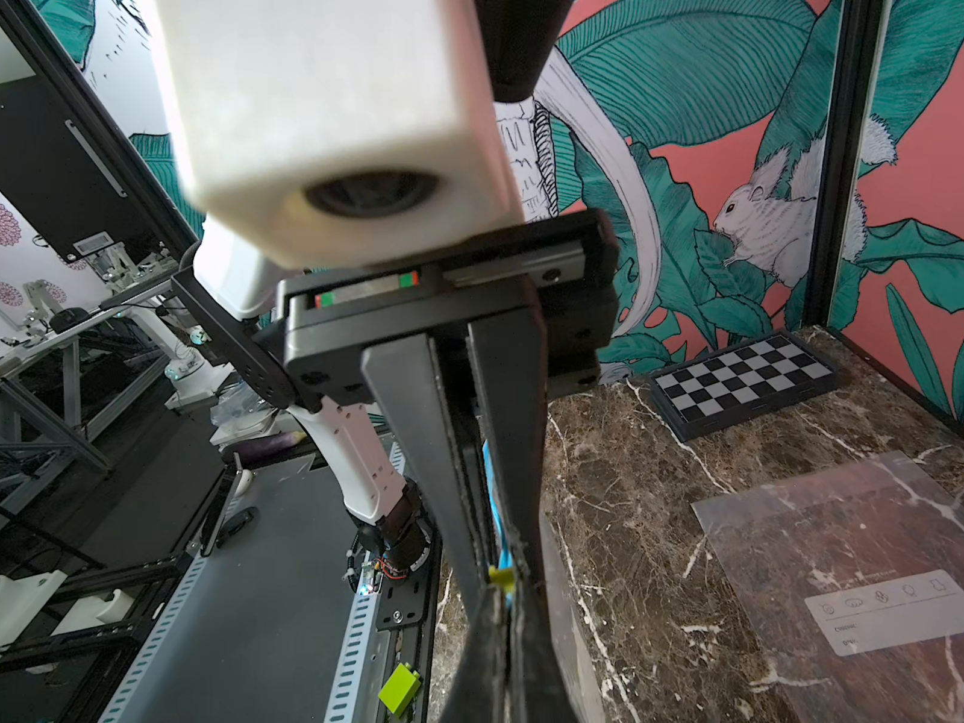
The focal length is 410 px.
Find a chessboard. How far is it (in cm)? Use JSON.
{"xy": [767, 372], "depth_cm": 63.5}
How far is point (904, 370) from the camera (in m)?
0.608
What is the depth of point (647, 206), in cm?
65.5
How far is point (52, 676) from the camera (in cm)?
65.7
